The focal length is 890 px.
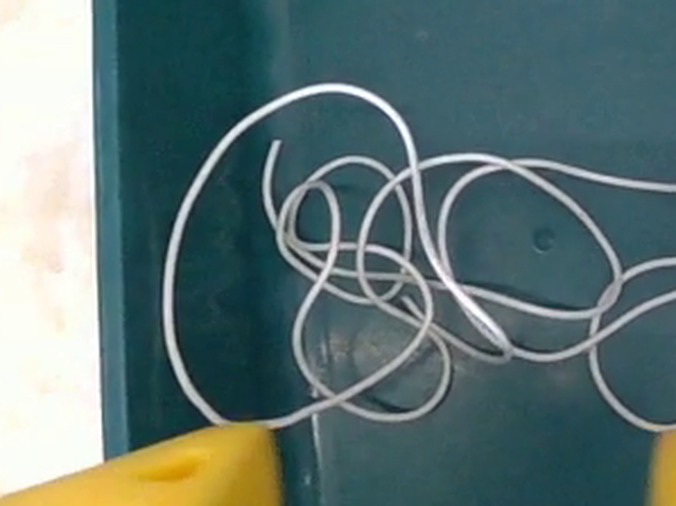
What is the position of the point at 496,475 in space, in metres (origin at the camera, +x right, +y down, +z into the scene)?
(0.038, 0.053, 0.216)

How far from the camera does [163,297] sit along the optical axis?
0.187 meters

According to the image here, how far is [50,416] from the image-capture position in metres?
0.253

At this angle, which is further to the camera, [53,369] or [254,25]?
[53,369]

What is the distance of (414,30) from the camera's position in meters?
0.230

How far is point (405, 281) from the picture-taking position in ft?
0.738

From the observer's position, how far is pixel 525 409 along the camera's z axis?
0.215 metres

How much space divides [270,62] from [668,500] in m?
0.173

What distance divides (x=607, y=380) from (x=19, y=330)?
0.518 ft

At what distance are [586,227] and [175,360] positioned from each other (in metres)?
0.100

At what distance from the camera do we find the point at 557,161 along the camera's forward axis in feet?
0.712

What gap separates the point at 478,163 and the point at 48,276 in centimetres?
12.3

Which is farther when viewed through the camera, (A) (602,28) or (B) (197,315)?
(A) (602,28)

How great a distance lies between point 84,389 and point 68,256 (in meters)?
0.036

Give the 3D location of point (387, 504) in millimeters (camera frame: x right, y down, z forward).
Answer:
(13, 60, 222)

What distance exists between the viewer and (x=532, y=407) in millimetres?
214

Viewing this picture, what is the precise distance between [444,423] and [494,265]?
4.0cm

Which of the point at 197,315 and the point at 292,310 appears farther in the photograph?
the point at 292,310

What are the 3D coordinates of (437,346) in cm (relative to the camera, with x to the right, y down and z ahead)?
(2.5, 2.3, 22.2)

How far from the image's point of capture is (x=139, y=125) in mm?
188

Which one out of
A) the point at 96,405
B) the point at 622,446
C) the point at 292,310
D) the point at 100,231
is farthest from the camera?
the point at 96,405

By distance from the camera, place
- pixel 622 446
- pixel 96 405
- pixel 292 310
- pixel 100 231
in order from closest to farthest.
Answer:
pixel 100 231
pixel 622 446
pixel 292 310
pixel 96 405

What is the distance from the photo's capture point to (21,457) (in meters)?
0.255
